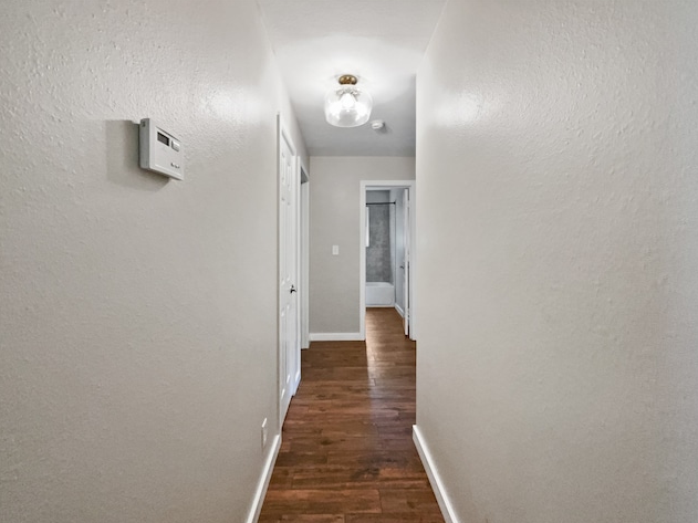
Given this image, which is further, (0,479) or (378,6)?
(378,6)

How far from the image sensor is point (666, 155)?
0.51 m

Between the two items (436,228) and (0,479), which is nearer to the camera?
(0,479)

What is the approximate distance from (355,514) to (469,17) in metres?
2.09

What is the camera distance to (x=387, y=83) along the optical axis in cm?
224

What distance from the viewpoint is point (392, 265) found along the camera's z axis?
7042 millimetres

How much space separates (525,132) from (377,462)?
5.88ft

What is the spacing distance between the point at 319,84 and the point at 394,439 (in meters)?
2.31

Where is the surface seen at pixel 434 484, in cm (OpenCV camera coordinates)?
(41, 108, 166)

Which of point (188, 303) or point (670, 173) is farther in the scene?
point (188, 303)

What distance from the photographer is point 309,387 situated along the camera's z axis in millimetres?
2897

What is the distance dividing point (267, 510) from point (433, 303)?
124cm

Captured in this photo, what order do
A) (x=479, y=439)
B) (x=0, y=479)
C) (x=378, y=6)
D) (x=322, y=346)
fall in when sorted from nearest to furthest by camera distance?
(x=0, y=479), (x=479, y=439), (x=378, y=6), (x=322, y=346)

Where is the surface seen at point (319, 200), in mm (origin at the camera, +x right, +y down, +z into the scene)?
(-360, -729, 4135)

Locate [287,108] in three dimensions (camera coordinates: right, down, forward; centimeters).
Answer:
(-42, -104, 236)

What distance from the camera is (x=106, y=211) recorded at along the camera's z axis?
22.6 inches

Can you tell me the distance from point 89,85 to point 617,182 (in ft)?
2.89

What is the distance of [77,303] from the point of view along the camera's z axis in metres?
0.52

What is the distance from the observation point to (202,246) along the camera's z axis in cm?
97

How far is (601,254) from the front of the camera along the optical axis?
0.63 meters

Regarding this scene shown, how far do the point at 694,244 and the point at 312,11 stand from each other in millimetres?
1651

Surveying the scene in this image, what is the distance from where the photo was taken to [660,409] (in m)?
0.52

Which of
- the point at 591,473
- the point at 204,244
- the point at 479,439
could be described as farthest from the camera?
the point at 479,439
